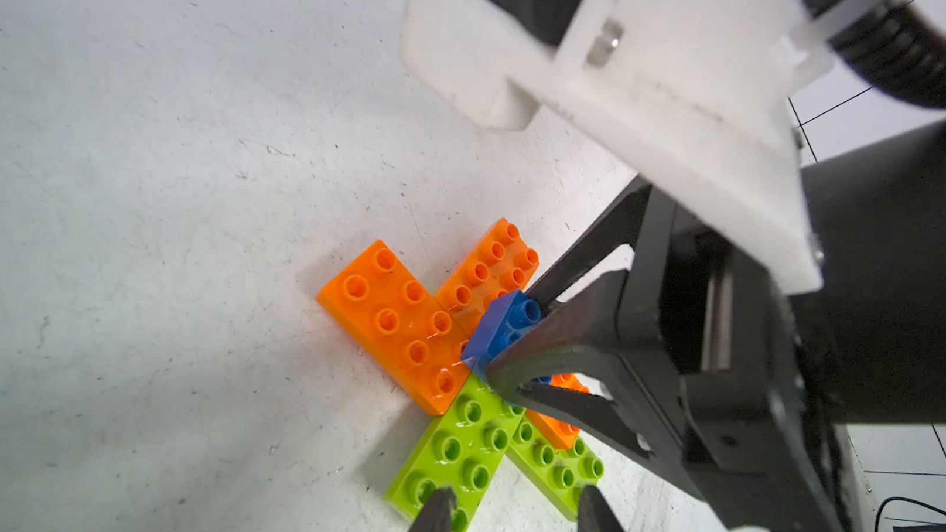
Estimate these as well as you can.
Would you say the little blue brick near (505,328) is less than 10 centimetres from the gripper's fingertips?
Yes
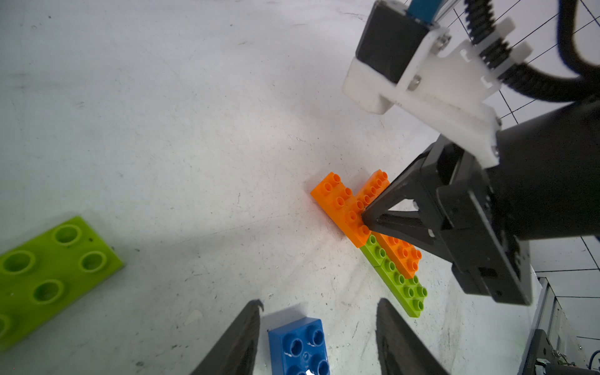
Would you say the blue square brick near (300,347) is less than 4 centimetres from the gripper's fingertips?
No
